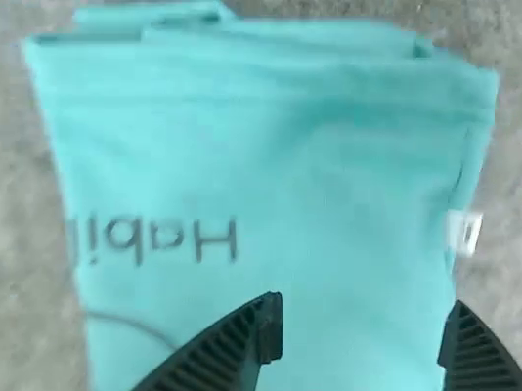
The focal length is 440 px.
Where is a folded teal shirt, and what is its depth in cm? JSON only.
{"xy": [258, 176], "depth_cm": 16.7}
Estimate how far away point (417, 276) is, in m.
0.176
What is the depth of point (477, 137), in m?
0.161
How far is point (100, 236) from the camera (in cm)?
16.5
